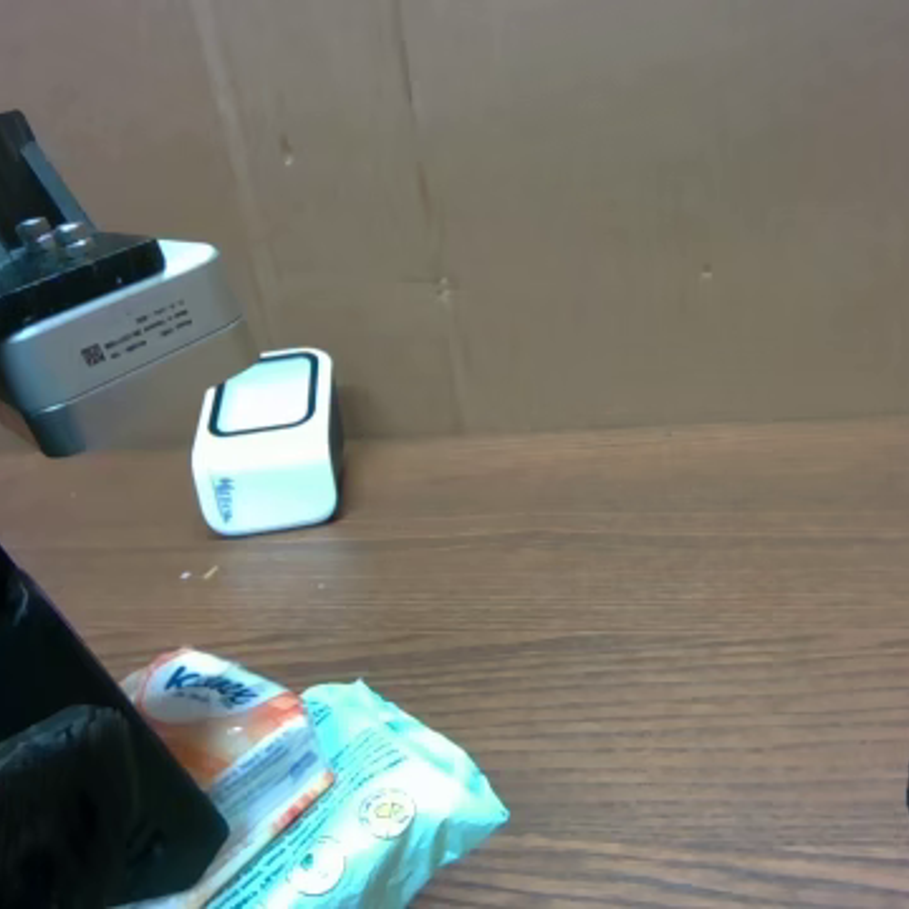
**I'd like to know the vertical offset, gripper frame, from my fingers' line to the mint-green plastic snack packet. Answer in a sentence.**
In the eye-in-hand camera, the up/down gap between the gripper's aim and the mint-green plastic snack packet is 0.082 metres down.

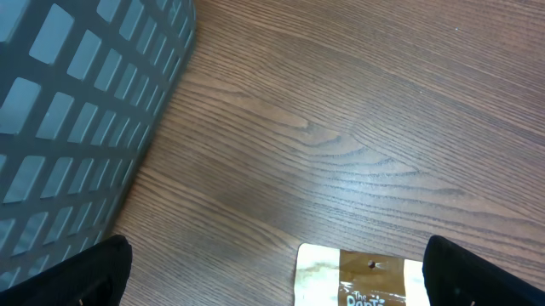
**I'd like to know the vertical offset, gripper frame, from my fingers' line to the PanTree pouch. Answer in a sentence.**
In the eye-in-hand camera, the up/down gap between the gripper's aim and the PanTree pouch is 0.165 metres down.

